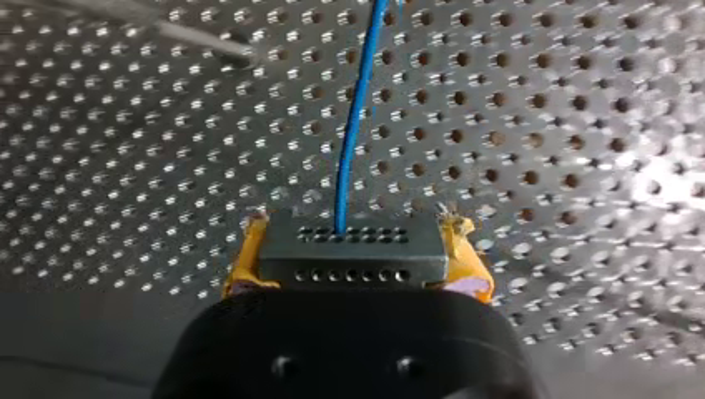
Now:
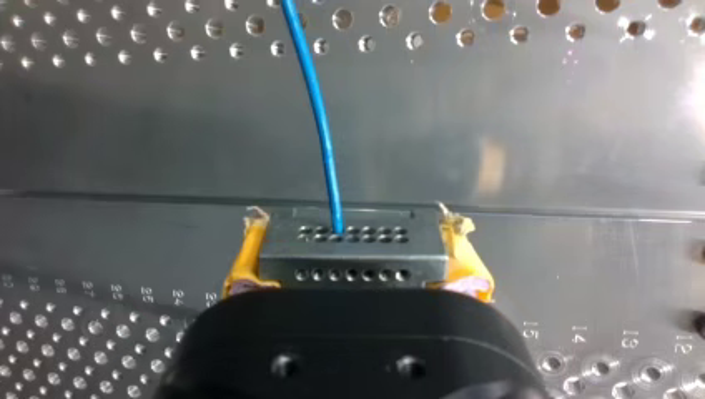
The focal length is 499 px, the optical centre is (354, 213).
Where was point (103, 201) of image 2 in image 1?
[34, 369]
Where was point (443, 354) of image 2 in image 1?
on the gripper
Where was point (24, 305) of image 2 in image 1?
out of view
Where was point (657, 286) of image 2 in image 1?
out of view
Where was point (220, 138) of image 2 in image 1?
[126, 339]
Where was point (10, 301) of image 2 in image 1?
out of view
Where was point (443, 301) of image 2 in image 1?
on the gripper
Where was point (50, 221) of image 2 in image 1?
out of view
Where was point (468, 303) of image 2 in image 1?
on the gripper
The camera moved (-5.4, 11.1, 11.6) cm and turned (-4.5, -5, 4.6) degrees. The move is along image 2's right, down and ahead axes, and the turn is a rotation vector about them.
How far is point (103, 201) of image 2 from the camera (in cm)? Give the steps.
Same point in image 1: (34, 369)
Lens distortion: small
With the camera's turn undone = (34, 369) rotated by (4.5, 5, -4.6) degrees = (109, 342)
Parallax in y = 342 - 201 = 141 px
Pixels from centre = 342 - 213 = 129 px
Depth = (focal length * move down - pixels from centre * move ahead) / parallax = (499 * 11.1 - 129 * 11.6) / 141 = (5538.9 - 1496.4) / 141 = 4042.5 / 141 = 28.7 cm
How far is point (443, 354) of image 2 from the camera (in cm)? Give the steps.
Same point in image 1: it moves with the camera, so can't triangulate
Depth ~ 7.5 cm
